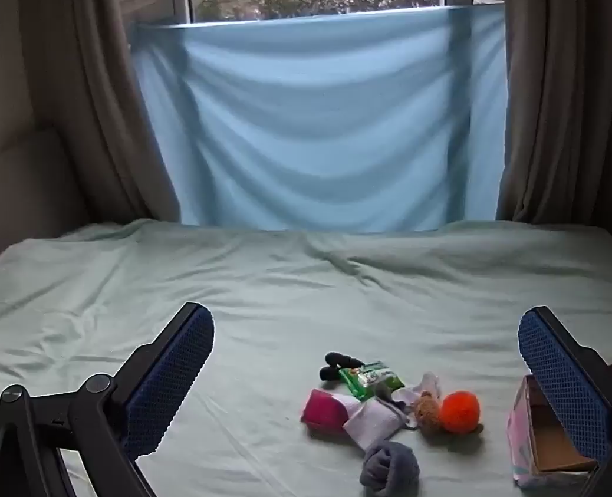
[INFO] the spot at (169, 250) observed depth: 103.2 centimeters
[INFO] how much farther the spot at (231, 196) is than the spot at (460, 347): 64.3 centimeters
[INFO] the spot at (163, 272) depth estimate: 96.3 centimeters
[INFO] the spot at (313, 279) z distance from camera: 86.0 centimeters
